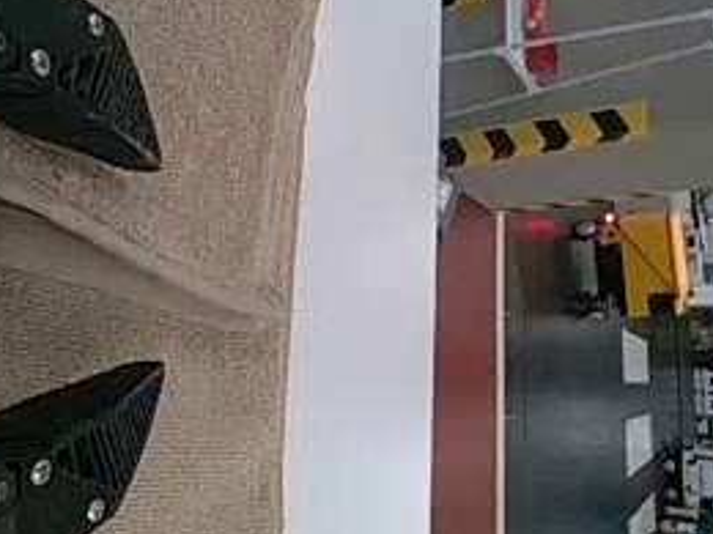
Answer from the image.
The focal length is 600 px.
pixel (590, 390) observed depth - 4.72 m
lens-to-pixel (399, 272) distance - 0.38 m
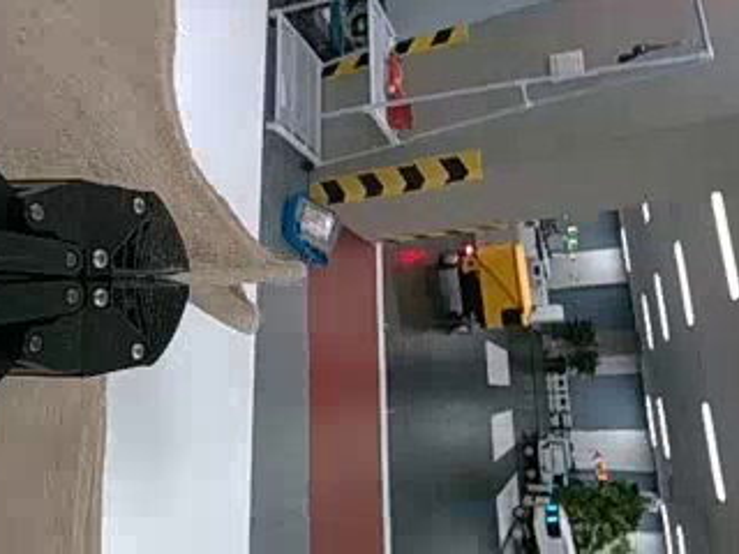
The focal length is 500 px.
pixel (322, 515) observed depth - 2.27 m
lens-to-pixel (442, 499) distance - 4.01 m
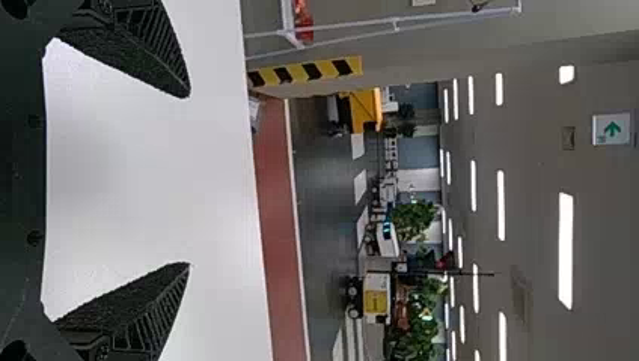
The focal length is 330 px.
pixel (165, 178) observed depth - 0.30 m
lens-to-pixel (259, 148) distance - 2.55 m
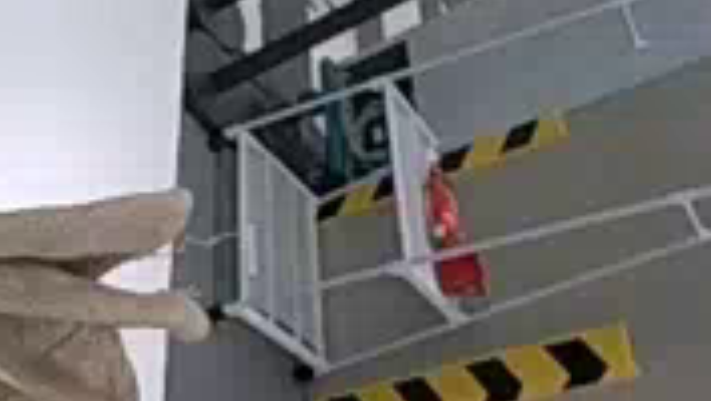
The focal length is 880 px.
pixel (190, 250) observed depth - 2.05 m
lens-to-pixel (407, 362) distance - 2.17 m
